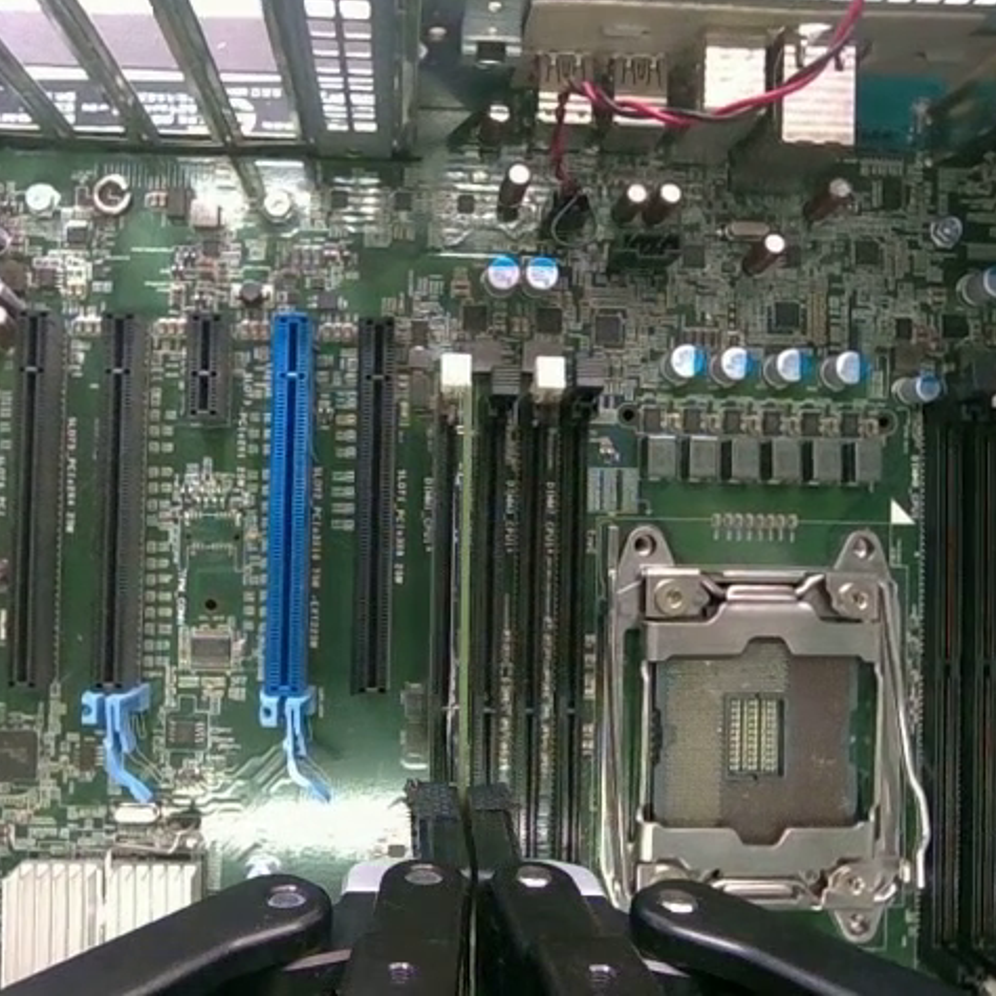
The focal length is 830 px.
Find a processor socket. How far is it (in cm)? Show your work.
Pixel: (760, 781)
Edge pixels: (598, 730), (908, 736)
Size in pixels = √((908 - 598)² + (736 - 730)²) = 310 px
True size ≈ 7.9 cm
Depth = focal length × true size / size in pixels = 830 × 7.9 / 310 = 21.2 cm
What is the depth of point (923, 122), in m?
0.210
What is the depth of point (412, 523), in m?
0.207
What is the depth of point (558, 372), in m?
0.190
